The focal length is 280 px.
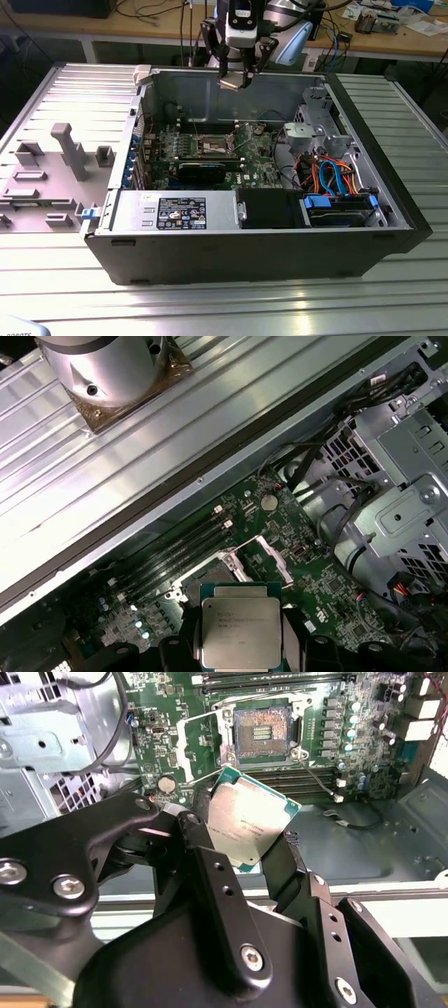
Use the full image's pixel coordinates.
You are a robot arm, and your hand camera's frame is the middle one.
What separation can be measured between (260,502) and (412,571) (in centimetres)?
19.6

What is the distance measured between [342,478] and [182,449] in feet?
0.675

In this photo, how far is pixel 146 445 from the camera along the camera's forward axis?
1.244 feet

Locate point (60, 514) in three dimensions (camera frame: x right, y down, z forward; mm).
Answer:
(-218, 13, 373)

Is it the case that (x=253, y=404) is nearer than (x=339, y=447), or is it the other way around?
(x=339, y=447)

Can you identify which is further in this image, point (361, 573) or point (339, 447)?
point (361, 573)

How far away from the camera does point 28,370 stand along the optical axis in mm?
396

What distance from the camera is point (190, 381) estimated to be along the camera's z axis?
38.7 centimetres

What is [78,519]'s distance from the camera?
0.371 meters

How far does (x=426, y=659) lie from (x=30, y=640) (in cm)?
40.6

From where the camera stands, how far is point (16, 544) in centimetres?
37.1

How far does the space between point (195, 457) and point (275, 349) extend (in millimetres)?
187

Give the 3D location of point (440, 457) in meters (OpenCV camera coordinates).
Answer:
(0.199, -0.044, 0.258)

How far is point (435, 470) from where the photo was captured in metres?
0.256

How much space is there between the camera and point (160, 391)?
0.381 metres

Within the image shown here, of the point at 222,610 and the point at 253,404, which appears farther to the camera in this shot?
the point at 253,404

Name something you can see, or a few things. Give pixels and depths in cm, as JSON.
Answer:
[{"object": "cpu", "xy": [242, 631], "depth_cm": 14.5}, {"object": "cover", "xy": [274, 553], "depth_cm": 28.1}]

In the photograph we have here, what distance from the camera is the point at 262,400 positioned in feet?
1.248
